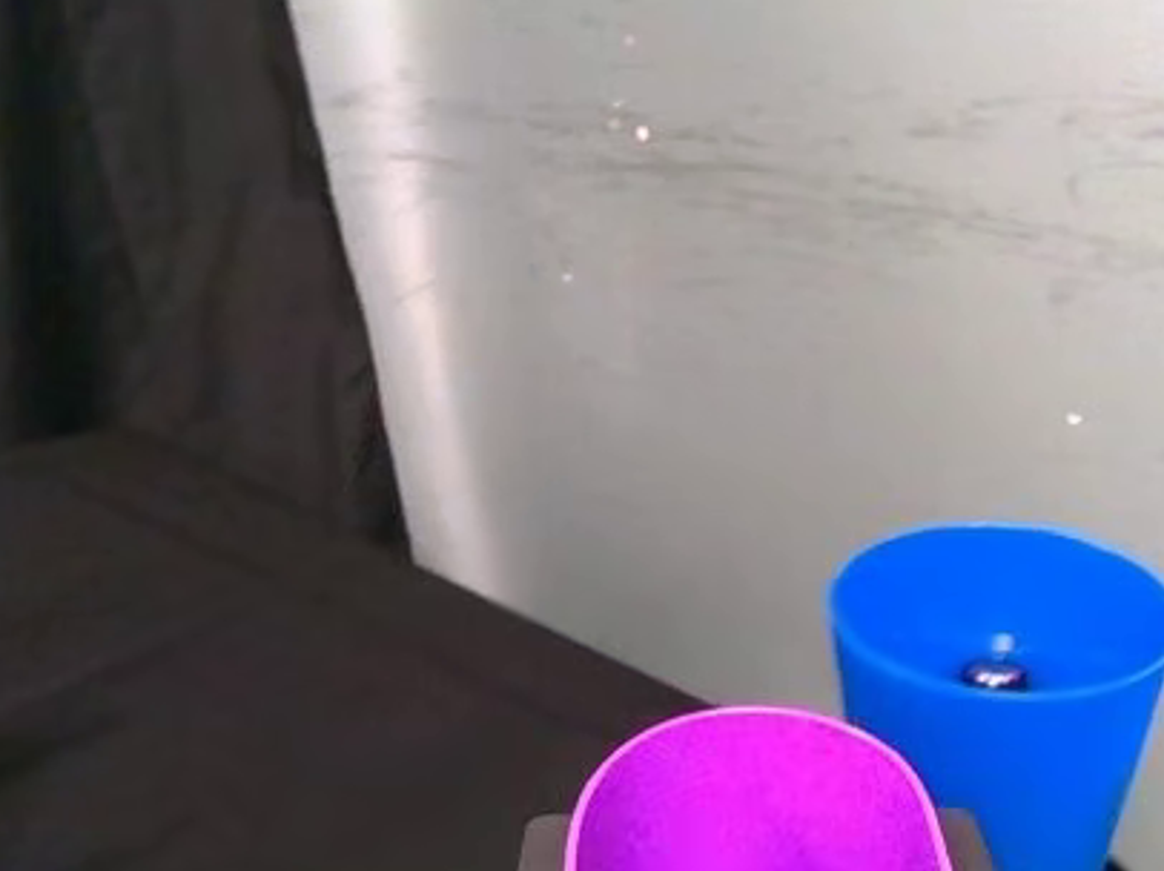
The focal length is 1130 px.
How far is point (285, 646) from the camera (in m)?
0.54
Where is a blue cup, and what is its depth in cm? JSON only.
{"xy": [941, 608], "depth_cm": 24.0}
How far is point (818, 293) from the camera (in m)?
0.73
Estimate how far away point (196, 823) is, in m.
0.43
